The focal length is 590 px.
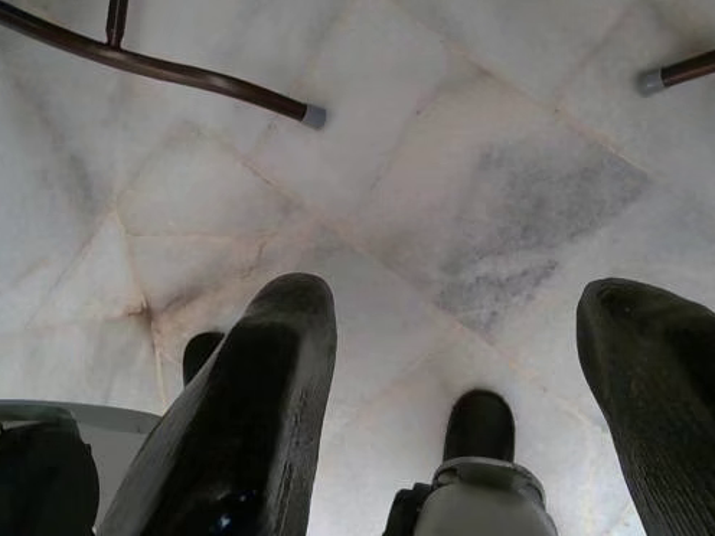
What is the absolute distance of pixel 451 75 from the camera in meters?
0.671

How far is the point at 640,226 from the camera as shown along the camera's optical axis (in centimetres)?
62.0

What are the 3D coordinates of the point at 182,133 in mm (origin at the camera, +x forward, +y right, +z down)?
(728, -216, -167)

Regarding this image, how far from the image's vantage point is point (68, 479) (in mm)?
358

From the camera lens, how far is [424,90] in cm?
67.5

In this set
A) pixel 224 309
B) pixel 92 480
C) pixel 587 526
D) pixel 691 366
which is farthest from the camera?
pixel 224 309

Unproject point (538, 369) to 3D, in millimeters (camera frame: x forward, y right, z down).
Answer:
(626, 194, 109)

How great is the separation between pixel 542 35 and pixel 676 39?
0.470 feet

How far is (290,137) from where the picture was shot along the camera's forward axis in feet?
2.297

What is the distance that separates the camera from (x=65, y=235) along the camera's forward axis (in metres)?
0.748

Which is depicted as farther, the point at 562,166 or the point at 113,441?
the point at 562,166

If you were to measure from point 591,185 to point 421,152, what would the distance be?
0.626 ft

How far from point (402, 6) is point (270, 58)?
172 mm

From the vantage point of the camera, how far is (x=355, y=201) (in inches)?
26.73

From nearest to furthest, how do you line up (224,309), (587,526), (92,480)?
(92,480) → (587,526) → (224,309)

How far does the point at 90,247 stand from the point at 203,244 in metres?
0.153

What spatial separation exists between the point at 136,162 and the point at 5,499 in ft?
1.631

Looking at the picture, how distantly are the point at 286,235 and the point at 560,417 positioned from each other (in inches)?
14.31

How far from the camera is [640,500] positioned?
83mm

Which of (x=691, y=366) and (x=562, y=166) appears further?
(x=562, y=166)

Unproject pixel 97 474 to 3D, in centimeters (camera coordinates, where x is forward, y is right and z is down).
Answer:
(37.7, -16.4, 13.1)

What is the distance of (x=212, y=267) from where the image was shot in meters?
0.704

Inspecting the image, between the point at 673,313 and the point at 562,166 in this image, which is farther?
the point at 562,166
